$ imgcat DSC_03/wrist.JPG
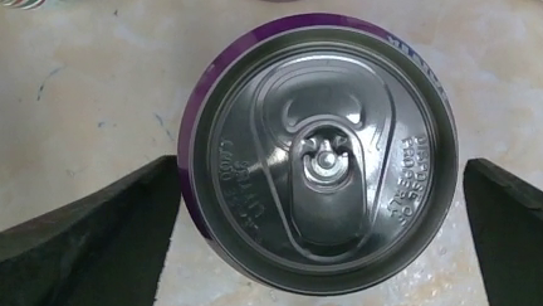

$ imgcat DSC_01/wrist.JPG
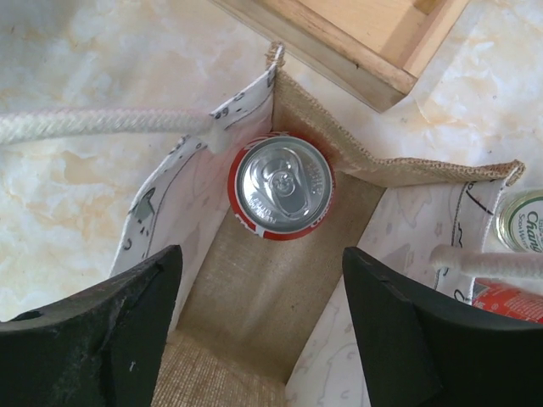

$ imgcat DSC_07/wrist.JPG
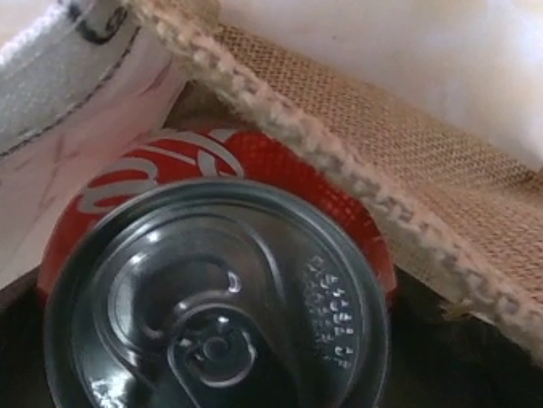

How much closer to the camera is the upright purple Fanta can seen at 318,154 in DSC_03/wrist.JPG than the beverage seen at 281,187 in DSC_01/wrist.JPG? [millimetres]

74

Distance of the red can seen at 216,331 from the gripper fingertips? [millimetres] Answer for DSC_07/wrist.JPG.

51

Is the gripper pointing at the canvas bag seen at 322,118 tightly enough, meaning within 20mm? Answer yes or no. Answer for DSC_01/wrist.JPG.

no

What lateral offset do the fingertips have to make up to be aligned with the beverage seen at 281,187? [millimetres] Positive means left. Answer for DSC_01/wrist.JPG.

-10

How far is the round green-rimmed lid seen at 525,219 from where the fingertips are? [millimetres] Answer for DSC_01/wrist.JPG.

237

